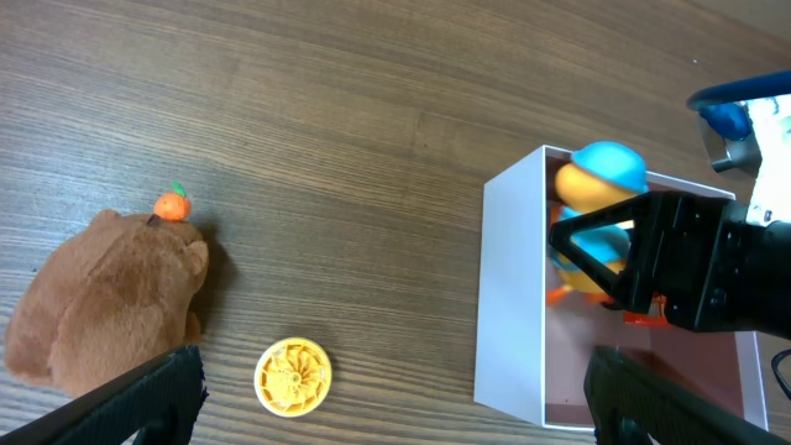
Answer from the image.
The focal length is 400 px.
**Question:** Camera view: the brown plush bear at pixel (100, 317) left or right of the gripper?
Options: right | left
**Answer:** left

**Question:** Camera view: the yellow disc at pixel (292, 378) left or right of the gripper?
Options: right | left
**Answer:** left

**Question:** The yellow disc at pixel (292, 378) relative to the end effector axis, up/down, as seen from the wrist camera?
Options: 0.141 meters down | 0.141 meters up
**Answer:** 0.141 meters down

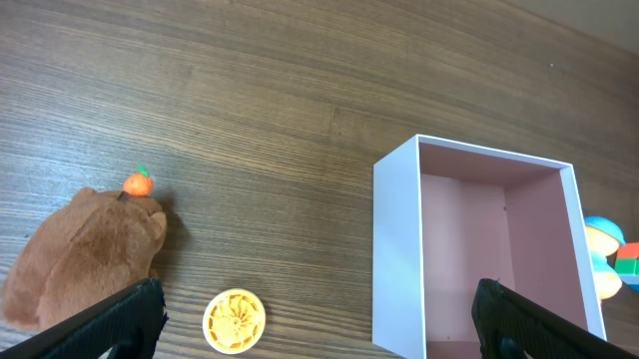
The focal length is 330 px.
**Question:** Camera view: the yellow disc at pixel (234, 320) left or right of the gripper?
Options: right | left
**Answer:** left

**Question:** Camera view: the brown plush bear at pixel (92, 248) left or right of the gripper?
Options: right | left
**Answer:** left

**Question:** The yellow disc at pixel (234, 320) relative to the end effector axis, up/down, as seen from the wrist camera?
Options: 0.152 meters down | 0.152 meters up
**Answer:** 0.152 meters down

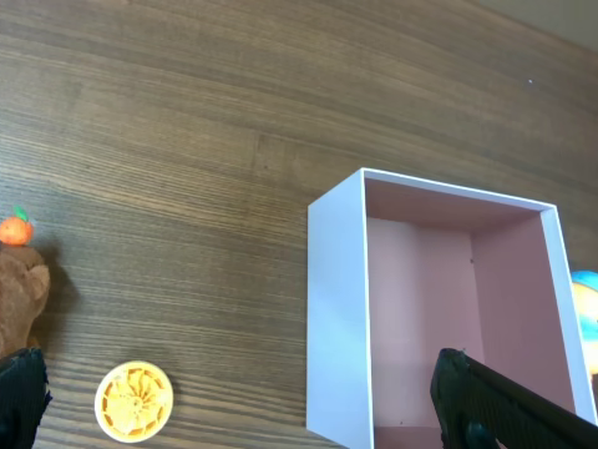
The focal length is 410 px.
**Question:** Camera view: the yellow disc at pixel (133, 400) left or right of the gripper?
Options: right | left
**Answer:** left

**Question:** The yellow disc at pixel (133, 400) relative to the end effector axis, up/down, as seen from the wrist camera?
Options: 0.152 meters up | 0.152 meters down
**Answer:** 0.152 meters down

